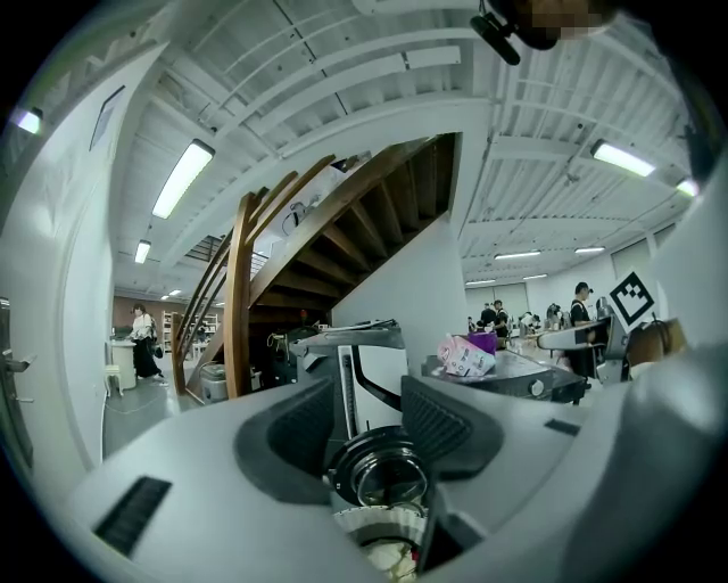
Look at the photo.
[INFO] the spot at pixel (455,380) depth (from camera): 63 cm.
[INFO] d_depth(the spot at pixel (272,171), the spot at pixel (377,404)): 32 cm.
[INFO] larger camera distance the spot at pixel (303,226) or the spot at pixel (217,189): The spot at pixel (217,189).
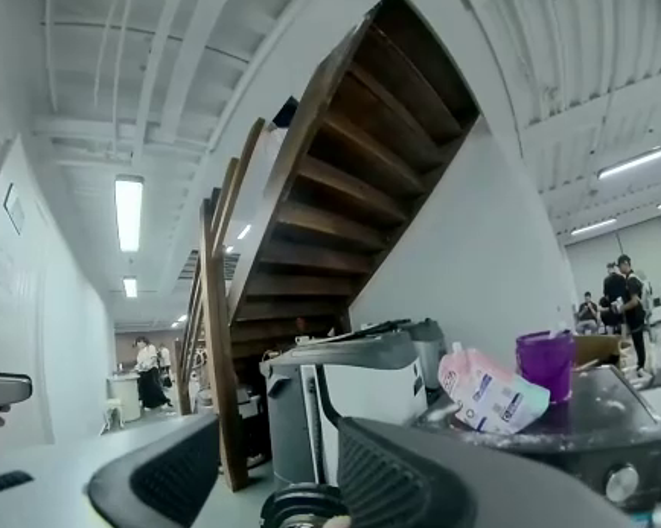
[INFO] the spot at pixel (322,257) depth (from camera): 171 cm.
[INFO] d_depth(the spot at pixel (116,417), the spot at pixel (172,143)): 94 cm.
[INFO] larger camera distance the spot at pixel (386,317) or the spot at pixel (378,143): The spot at pixel (386,317).
